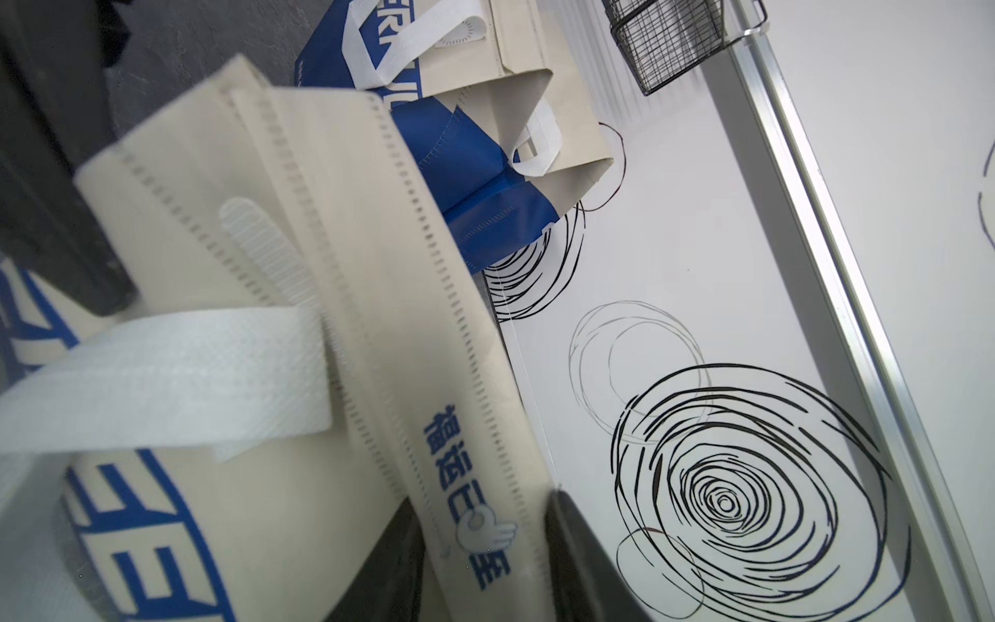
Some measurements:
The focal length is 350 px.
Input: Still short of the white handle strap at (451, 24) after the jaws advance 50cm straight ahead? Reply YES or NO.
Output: NO.
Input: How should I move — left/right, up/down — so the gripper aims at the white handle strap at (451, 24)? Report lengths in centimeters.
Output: Left: 3cm; up: 14cm.
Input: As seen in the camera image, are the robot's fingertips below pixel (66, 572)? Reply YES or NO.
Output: NO.
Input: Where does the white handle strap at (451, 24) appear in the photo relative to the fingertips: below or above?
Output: Above.
